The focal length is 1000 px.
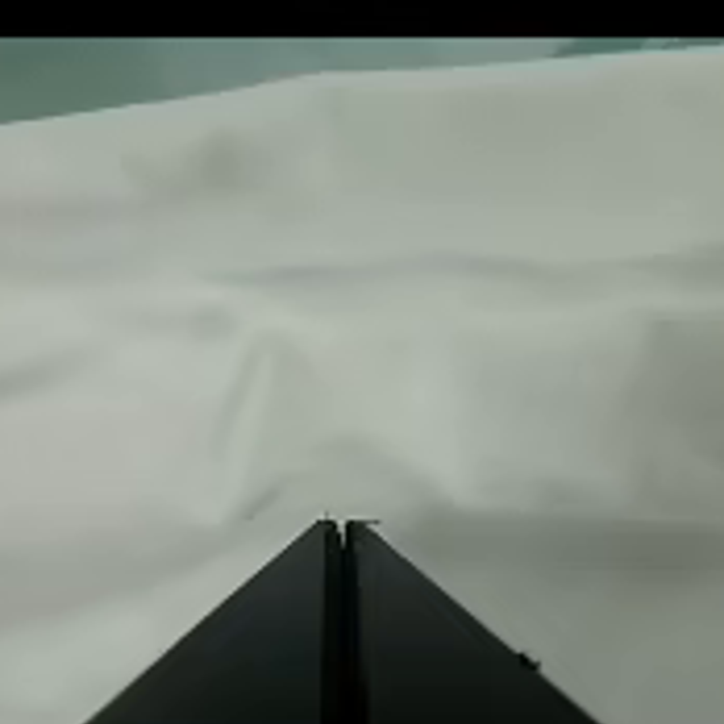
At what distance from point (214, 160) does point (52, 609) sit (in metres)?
0.12

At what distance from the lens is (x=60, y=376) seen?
23.4cm

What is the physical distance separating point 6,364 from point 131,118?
6.5cm

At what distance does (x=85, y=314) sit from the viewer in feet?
0.78

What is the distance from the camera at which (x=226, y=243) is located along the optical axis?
254 mm

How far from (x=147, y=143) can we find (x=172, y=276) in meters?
0.03

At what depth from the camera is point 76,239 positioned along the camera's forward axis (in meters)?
0.23

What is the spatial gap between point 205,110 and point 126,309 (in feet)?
0.17

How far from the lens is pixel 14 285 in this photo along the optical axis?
22.8 cm

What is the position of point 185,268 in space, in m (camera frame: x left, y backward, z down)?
(0.044, -0.249, -0.023)

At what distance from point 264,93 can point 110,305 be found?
0.07 meters

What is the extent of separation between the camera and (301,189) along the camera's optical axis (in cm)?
26.2

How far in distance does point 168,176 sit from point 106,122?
0.063ft

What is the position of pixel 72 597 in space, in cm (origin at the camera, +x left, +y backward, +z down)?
(7.0, -23.9, 5.7)

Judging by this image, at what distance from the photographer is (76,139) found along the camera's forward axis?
0.759ft

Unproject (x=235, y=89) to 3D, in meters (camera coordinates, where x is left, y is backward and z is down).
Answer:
(0.032, -0.251, -0.068)

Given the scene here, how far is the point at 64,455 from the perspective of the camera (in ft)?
0.77

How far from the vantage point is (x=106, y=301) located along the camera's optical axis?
0.786 ft
